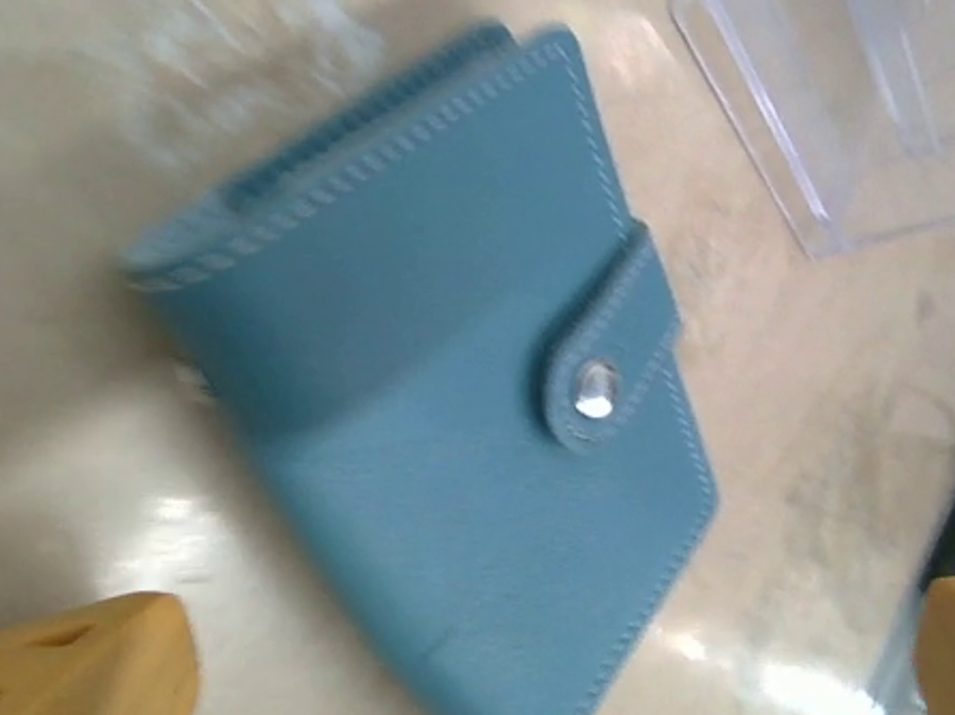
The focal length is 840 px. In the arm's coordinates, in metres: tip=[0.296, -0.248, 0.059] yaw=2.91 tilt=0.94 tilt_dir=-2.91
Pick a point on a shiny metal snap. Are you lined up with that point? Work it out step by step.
Shiny metal snap: at (600, 382)
Going straight down, the gripper lands at: (383, 560)
Offset right in the image ≈ 0.041 m
Offset up in the image ≈ 0.020 m
Image right, in the arm's axes = (cos(yaw), sin(yaw)) = (cos(2.91), sin(2.91)) = (-0.973, 0.230)
Image up, in the arm's axes = (-sin(yaw), cos(yaw)) = (-0.230, -0.973)
Move = offset right × image right + offset up × image up = 0.041 × (-0.973, 0.230) + 0.020 × (-0.230, -0.973) = (-0.044, -0.010) m
Goal = tip + move = (0.296, -0.248) + (-0.044, -0.010) = (0.252, -0.258) m
Distance to move = √((-0.044)² + (-0.010)²) = 0.045 m
Lined up (within 0.02 m)? 0.045 ≥ 0.02, so no
